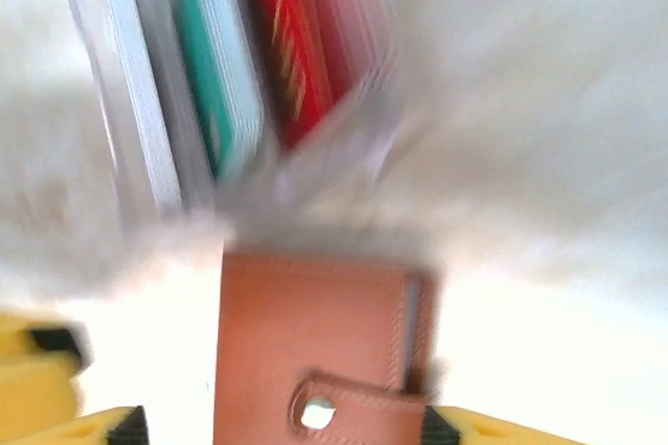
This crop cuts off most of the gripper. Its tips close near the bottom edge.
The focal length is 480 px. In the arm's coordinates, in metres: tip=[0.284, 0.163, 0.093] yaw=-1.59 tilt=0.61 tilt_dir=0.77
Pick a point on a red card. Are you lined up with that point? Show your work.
Red card: at (287, 17)
Going straight down, the gripper lands at: (377, 351)
Gap right in the picture ≈ -0.012 m
Gap up in the picture ≈ 0.093 m
Picture right, in the arm's axes = (cos(yaw), sin(yaw)) = (cos(-1.59), sin(-1.59)) = (-0.019, -1.000)
Picture up, in the arm's axes = (-sin(yaw), cos(yaw)) = (1.000, -0.019)
Move = gap right × picture right + gap up × picture up = -0.012 × (-0.019, -1.000) + 0.093 × (1.000, -0.019) = (0.093, 0.010) m
Goal = tip + move = (0.284, 0.163) + (0.093, 0.010) = (0.377, 0.173) m
Length of the move = √(0.093² + 0.010²) = 0.094 m
Lined up (within 0.02 m)? 0.094 ≥ 0.02, so no
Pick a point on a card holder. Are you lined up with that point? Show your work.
Card holder: at (324, 357)
Going straight down, the gripper lands at: (377, 351)
Gap right in the picture ≈ -0.019 m
Gap up in the picture ≈ -0.003 m
Picture right, in the arm's axes = (cos(yaw), sin(yaw)) = (cos(-1.59), sin(-1.59)) = (-0.019, -1.000)
Picture up, in the arm's axes = (-sin(yaw), cos(yaw)) = (1.000, -0.019)
Move = gap right × picture right + gap up × picture up = -0.019 × (-0.019, -1.000) + (-0.003) × (1.000, -0.019) = (-0.003, 0.019) m
Goal = tip + move = (0.284, 0.163) + (-0.003, 0.019) = (0.281, 0.182) m
Length of the move = √((-0.003)² + 0.019²) = 0.019 m
Lined up (within 0.02 m)? 0.019 < 0.02, so yes
